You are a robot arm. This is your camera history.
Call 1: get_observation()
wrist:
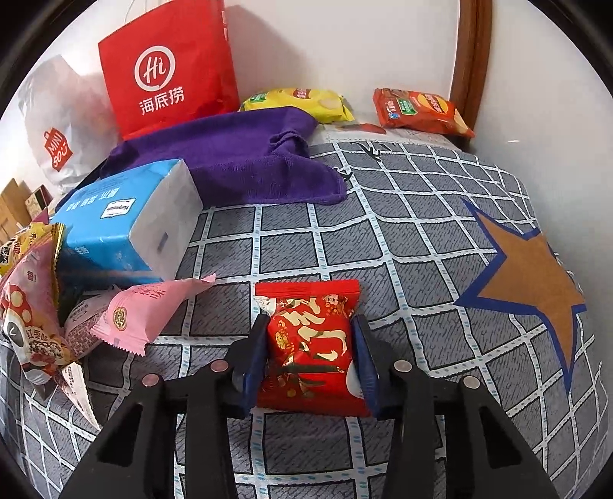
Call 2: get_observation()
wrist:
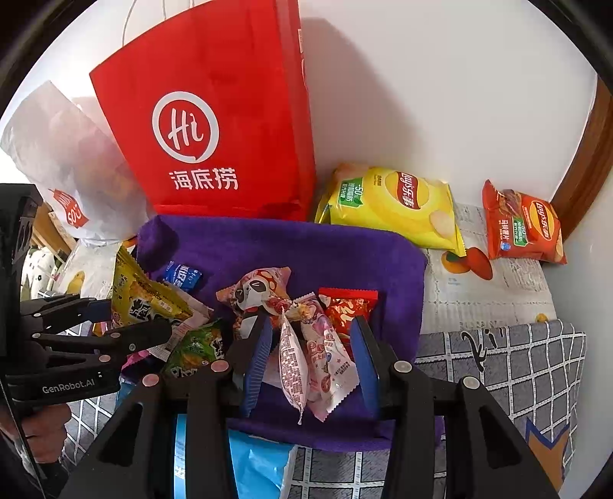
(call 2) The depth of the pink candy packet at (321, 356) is 154 millimetres.
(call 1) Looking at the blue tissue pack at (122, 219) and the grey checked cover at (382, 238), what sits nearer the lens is the blue tissue pack.
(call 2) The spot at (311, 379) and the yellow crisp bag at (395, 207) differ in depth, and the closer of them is the spot at (311, 379).
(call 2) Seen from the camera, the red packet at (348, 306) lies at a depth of 206 millimetres.
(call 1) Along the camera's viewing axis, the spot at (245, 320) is 125 millimetres out.
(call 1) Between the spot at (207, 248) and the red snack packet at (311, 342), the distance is 110 millimetres.
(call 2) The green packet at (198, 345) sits 157 millimetres from the camera.
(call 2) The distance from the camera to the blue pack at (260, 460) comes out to 106 millimetres.
